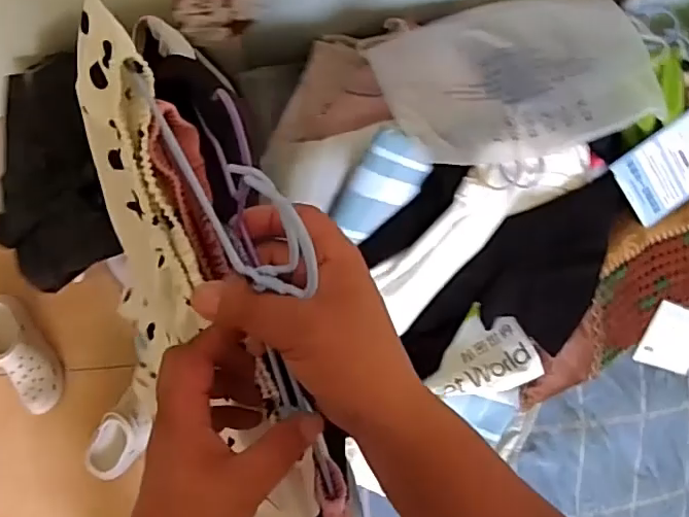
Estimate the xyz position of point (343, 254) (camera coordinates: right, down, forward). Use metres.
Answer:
(0.000, -0.002, 0.357)

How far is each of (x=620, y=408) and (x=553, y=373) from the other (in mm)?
204

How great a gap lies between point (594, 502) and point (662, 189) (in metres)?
0.482

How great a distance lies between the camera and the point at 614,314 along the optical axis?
80.4 centimetres

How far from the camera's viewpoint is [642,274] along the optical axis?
32.23 inches

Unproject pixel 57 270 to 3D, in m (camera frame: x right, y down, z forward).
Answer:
(-0.432, 0.009, 0.895)

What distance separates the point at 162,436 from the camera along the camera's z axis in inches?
13.22

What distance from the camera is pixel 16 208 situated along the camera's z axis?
87.6cm

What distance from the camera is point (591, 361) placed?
31.68 inches

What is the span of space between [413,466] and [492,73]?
542 millimetres

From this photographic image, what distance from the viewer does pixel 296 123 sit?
2.791 ft

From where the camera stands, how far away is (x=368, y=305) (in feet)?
1.134

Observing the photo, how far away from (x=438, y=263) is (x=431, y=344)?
4.36 inches

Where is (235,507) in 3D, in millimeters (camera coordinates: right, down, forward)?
(-57, 133, 319)

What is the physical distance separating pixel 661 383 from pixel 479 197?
49.3 centimetres

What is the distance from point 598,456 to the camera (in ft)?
2.939

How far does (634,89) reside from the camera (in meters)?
0.681
